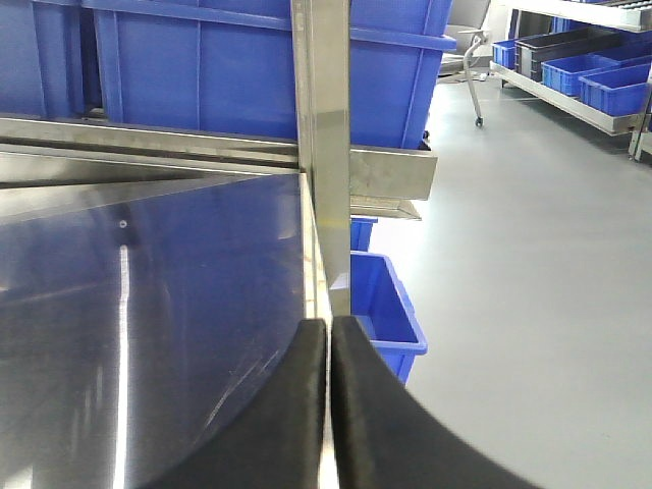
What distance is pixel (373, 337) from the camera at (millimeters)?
It's roughly 1178 mm from the lens.
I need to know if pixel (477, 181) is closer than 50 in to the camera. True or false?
False
